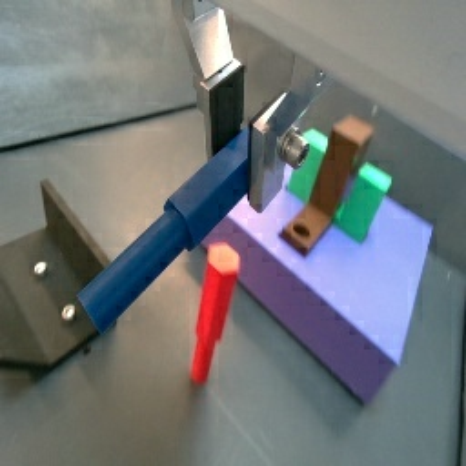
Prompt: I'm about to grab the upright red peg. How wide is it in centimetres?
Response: 1.9 centimeters

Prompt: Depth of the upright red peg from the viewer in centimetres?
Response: 19.3 centimeters

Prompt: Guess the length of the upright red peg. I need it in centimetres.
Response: 10.3 centimeters

